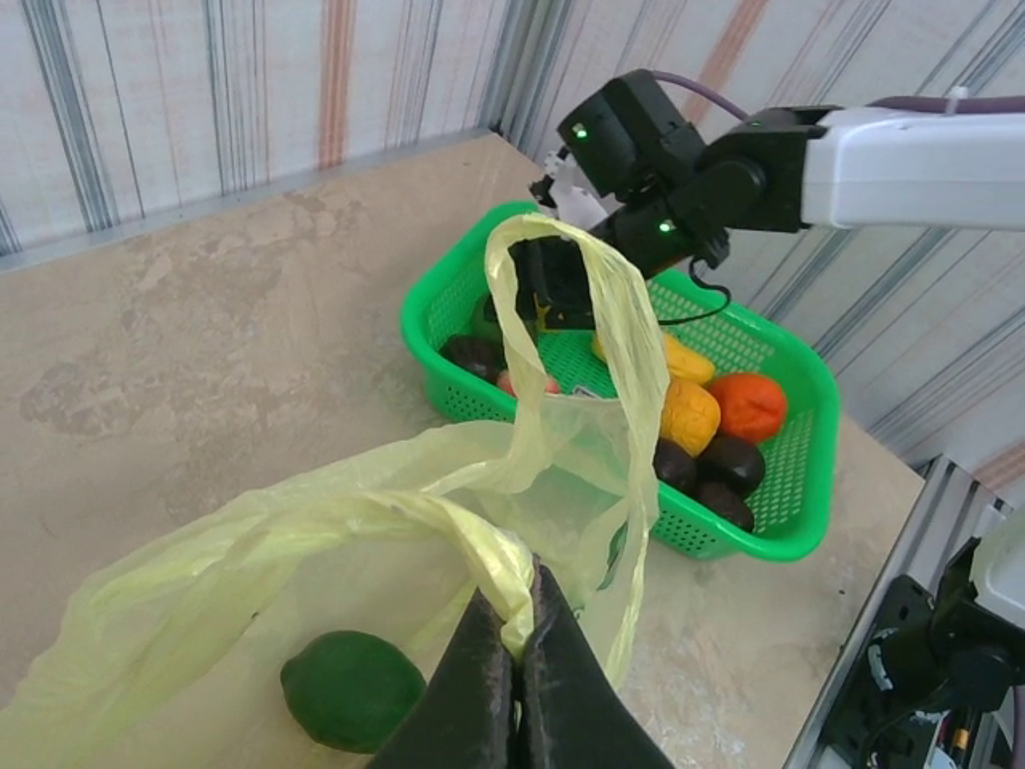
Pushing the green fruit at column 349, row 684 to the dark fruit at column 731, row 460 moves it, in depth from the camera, farther
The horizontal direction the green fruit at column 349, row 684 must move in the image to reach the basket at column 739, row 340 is right.
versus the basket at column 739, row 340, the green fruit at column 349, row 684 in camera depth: closer
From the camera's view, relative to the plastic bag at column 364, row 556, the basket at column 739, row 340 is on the right.
